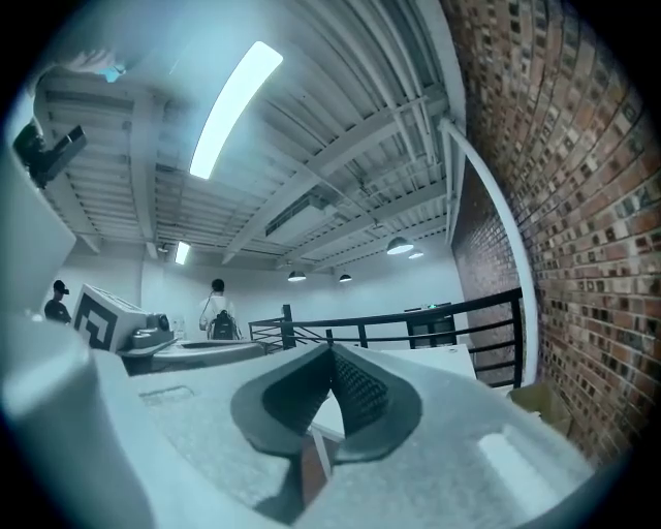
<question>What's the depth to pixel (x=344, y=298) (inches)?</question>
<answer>269.9 inches</answer>
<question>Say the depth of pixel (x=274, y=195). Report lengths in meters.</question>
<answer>2.275 meters</answer>
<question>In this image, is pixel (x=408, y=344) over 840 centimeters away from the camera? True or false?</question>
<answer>false</answer>
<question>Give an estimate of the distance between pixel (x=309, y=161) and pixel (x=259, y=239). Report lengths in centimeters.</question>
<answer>253.6 centimeters</answer>
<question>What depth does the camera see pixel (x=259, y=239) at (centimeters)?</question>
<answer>371.5 centimeters</answer>
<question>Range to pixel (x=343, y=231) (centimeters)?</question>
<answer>369.9 centimeters</answer>
